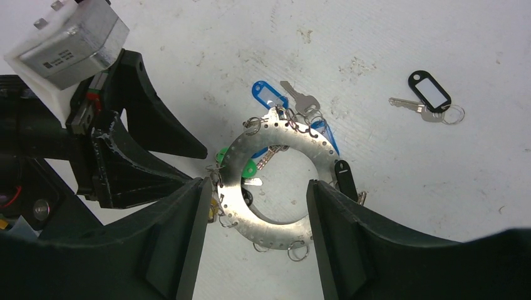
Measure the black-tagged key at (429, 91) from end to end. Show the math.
Physical size ≈ 4.8 cm
Endpoints: (412, 72), (445, 109)
Size in pixels = √((445 − 412)² + (109 − 72)²) = 50 px
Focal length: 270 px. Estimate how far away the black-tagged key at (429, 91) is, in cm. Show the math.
Depth = focal length × physical size / size in pixels = 270 × 4.8 / 50 = 25.9 cm
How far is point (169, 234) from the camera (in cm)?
8.7
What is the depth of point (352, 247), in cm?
7.8
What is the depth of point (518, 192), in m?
0.24
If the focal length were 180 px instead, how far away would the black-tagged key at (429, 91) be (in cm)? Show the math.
Depth = focal length × physical size / size in pixels = 180 × 4.8 / 50 = 17.3 cm
